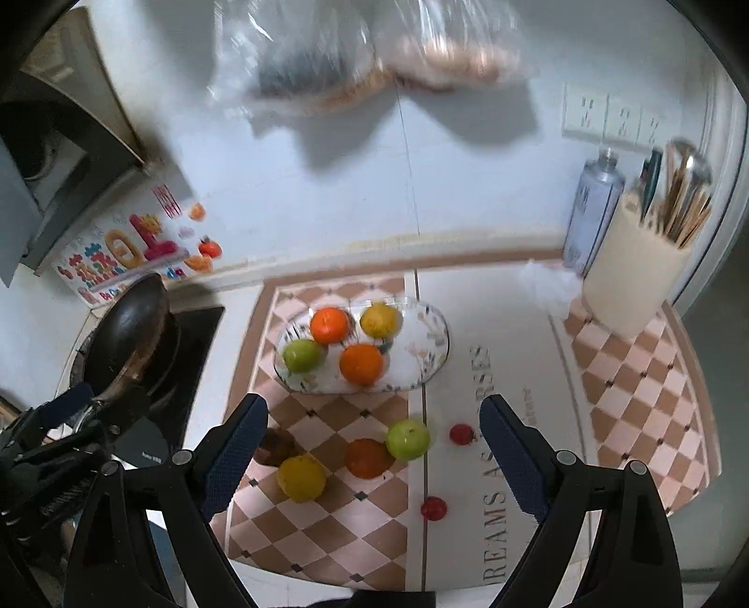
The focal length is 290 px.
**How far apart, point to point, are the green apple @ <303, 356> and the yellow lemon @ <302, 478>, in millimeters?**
Estimated: 178 millimeters.

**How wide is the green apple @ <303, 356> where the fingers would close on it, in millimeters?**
Approximately 61 millimeters.

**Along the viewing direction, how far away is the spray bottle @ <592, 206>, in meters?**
It's about 0.343 meters away.

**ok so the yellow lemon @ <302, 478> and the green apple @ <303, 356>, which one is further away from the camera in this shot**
The green apple is deeper.

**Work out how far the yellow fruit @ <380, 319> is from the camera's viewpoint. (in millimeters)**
Close to 420 millimeters.

